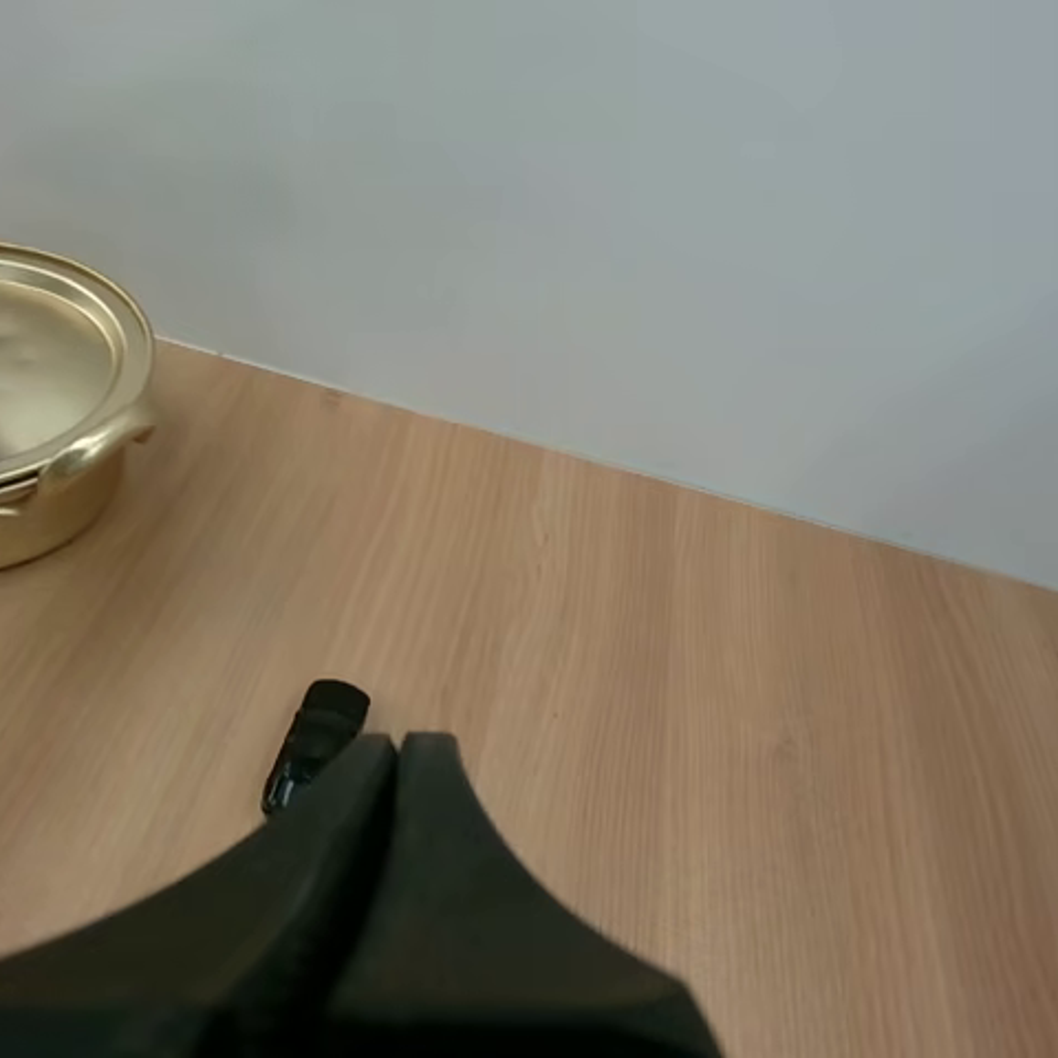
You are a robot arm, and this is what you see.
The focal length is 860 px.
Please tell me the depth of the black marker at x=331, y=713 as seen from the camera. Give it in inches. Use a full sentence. The distance from the camera to the black marker at x=331, y=713 is 13.8 inches.
